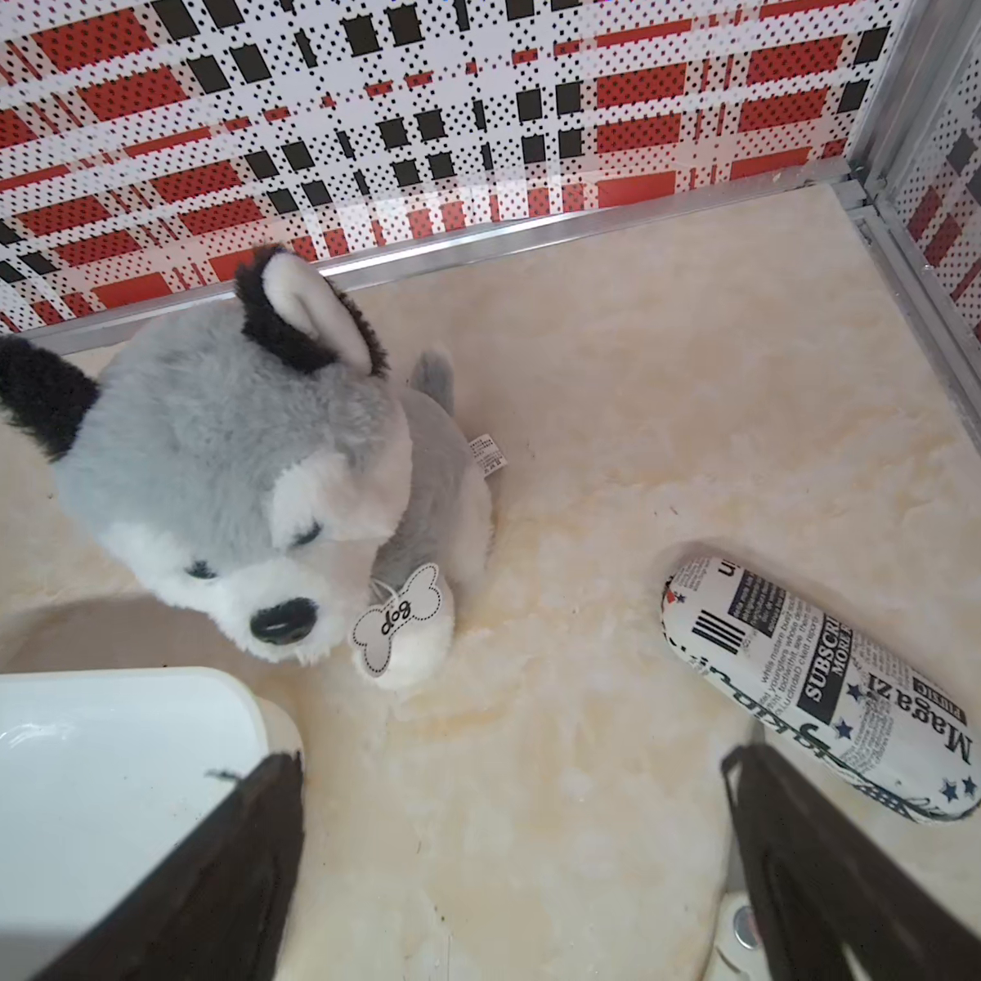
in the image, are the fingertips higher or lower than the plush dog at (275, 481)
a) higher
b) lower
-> b
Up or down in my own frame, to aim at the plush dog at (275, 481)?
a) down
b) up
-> b
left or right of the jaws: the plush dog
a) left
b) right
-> a
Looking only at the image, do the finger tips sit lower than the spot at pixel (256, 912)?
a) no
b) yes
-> a
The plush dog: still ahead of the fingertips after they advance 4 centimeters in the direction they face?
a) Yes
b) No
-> a
